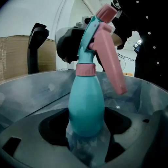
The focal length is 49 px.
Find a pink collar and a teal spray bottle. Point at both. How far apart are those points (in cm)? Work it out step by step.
Pink collar: pixel (85, 70), depth ≈ 6.0 cm
Teal spray bottle: pixel (85, 108), depth ≈ 5.9 cm
Offset in the image plane ≈ 4.9 cm
Depth offset = 6.0 - 5.9 = 0.1 cm
Straight-line distance = sqrt(offset in the image plane^2 + depth offset^2) = sqrt(4.9^2 + 0.1^2) = 4.9 cm
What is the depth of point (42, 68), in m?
0.224
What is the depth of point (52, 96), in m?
0.184
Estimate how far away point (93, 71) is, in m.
0.063
